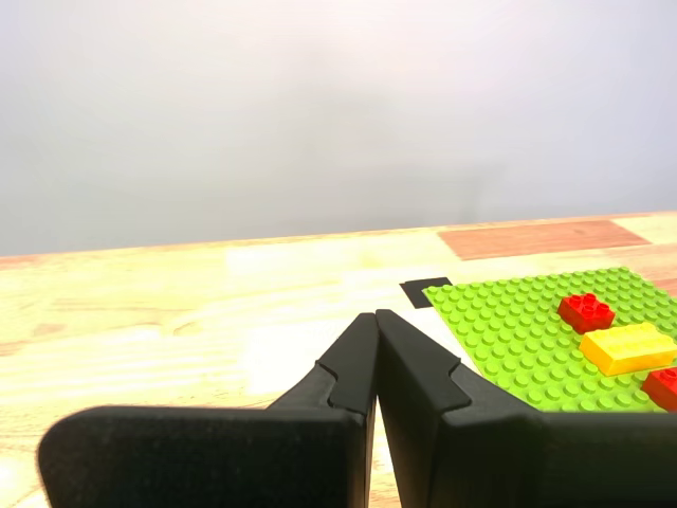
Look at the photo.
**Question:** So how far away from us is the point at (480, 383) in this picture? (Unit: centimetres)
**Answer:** About 6.7 cm from the camera.

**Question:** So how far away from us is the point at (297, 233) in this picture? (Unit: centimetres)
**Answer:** About 109.8 cm from the camera.

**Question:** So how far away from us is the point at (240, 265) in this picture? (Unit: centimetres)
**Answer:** About 45.8 cm from the camera.

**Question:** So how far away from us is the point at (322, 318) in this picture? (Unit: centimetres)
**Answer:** About 38.2 cm from the camera.

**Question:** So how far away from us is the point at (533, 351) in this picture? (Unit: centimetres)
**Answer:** About 34.8 cm from the camera.

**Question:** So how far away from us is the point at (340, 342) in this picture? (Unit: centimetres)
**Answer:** About 8.3 cm from the camera.

